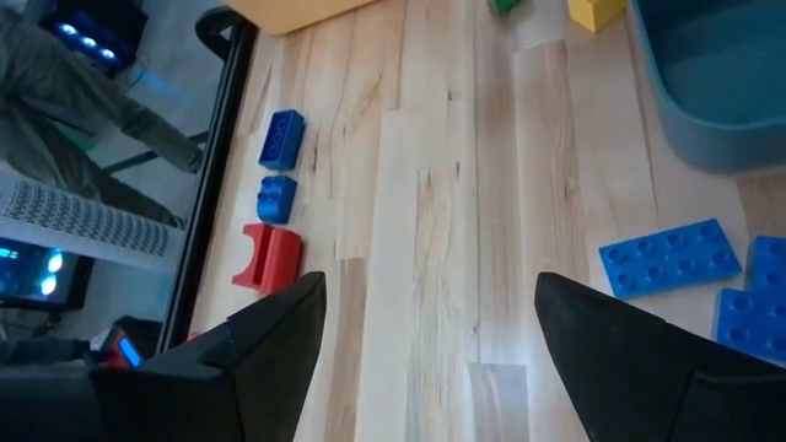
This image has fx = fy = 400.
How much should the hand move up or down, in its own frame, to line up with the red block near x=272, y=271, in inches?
Down: 4.4 in.
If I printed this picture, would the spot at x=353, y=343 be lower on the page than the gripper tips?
Yes.
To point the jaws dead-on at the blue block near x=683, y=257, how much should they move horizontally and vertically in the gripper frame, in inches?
Right: 6.1 in / down: 1.6 in.
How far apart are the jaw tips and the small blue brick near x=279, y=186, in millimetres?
About 336 mm.
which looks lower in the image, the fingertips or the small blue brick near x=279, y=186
The fingertips.
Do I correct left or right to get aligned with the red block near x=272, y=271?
Left.
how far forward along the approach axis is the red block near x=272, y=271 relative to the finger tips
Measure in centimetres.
About 23.3 cm.
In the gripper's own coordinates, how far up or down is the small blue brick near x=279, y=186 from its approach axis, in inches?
Down: 1.9 in.
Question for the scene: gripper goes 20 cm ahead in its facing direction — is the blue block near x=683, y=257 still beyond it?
No.
